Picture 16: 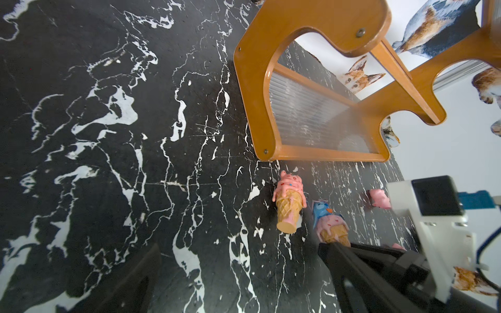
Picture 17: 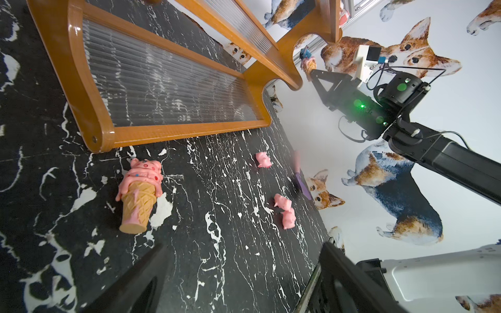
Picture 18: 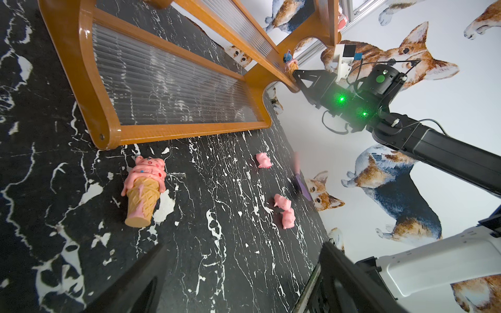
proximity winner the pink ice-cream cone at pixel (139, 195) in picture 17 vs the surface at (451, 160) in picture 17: The pink ice-cream cone at pixel (139, 195) in picture 17
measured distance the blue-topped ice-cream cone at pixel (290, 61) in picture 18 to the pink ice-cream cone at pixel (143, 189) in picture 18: 44.7 centimeters
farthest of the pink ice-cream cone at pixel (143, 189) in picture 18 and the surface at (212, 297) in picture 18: The surface at (212, 297) in picture 18
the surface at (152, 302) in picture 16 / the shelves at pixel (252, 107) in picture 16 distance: 21.8 centimeters
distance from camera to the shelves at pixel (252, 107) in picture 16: 25.1 centimeters
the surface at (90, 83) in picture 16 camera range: 15.4 centimeters
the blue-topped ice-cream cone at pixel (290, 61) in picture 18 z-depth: 46.2 centimeters
